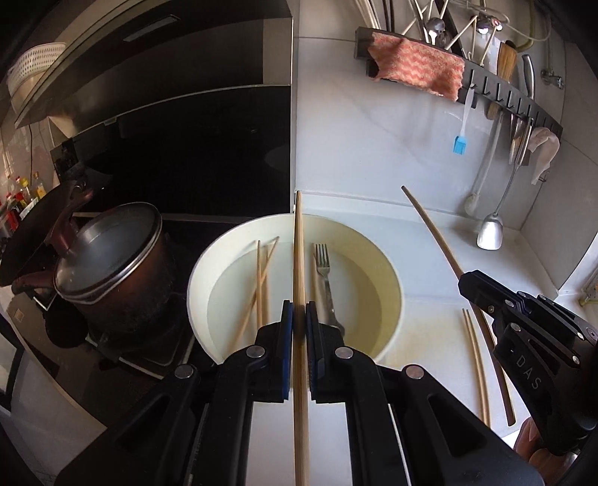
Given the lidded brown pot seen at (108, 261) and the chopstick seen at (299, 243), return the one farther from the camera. When the lidded brown pot seen at (108, 261) and the chopstick seen at (299, 243) are compared by camera distance, the farther is the lidded brown pot.
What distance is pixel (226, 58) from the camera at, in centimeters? Pixel (226, 58) appears at a camera distance of 27.6 centimeters.
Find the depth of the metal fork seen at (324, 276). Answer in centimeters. From where the picture was taken, the metal fork seen at (324, 276) is about 36.7 centimeters away.
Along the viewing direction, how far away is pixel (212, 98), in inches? The camera is separated from pixel (212, 98) by 13.0 inches.
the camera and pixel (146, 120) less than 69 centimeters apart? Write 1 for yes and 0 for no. 1
